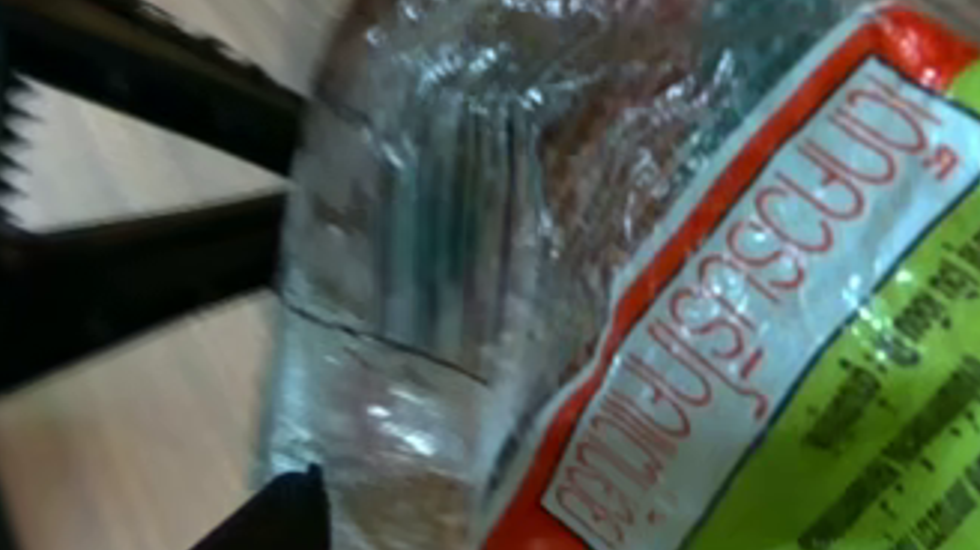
From the hand's current position, the packet at (x=829, y=390) is to the right.
The vertical component of the packet at (x=829, y=390)'s offset from the gripper axis, in the wrist image, is 2 centimetres up.
